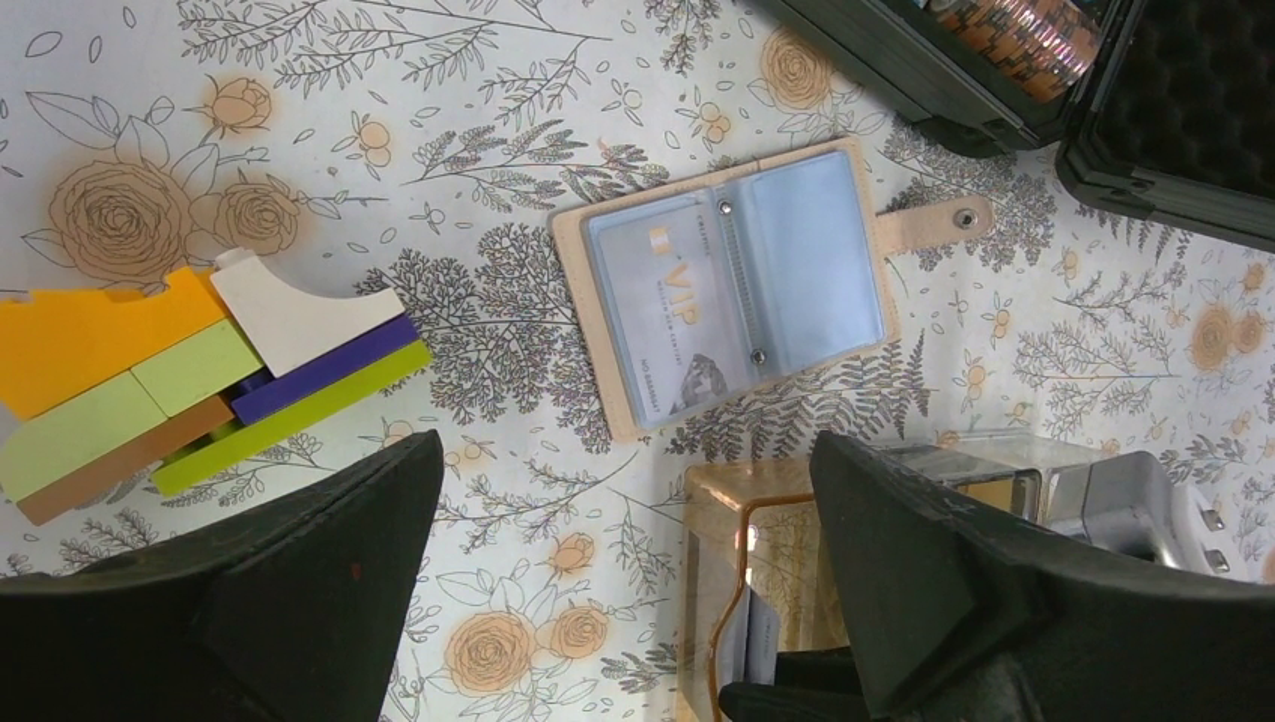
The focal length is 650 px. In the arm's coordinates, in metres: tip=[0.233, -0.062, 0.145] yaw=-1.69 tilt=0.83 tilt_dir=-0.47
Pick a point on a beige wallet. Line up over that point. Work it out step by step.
Beige wallet: pixel (914, 229)
Spot straight below the gripper: (522, 379)
Offset right in the picture ≈ 0.194 m
Offset up in the picture ≈ 0.070 m
Picture right, in the arm's axes = (cos(yaw), sin(yaw)) = (cos(-1.69), sin(-1.69)) = (-0.119, -0.993)
Picture up, in the arm's axes = (-sin(yaw), cos(yaw)) = (0.993, -0.119)
Move = offset right × picture right + offset up × picture up = 0.194 × (-0.119, -0.993) + 0.070 × (0.993, -0.119) = (0.046, -0.201) m
Goal = tip + move = (0.233, -0.062) + (0.046, -0.201) = (0.279, -0.263) m
Length of the move = √(0.046² + (-0.201)²) = 0.206 m
Already lined up (within 0.02 m)? 0.206 ≥ 0.02, so no
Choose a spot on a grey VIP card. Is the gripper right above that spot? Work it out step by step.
Grey VIP card: pixel (675, 309)
Spot straight below the gripper: (522, 379)
Offset right in the picture ≈ 0.066 m
Offset up in the picture ≈ 0.030 m
Picture right, in the arm's axes = (cos(yaw), sin(yaw)) = (cos(-1.69), sin(-1.69)) = (-0.119, -0.993)
Picture up, in the arm's axes = (-sin(yaw), cos(yaw)) = (0.993, -0.119)
Move = offset right × picture right + offset up × picture up = 0.066 × (-0.119, -0.993) + 0.030 × (0.993, -0.119) = (0.022, -0.069) m
Goal = tip + move = (0.233, -0.062) + (0.022, -0.069) = (0.255, -0.131) m
Length of the move = √(0.022² + (-0.069)²) = 0.072 m
Lined up (within 0.02 m)? 0.072 ≥ 0.02, so no
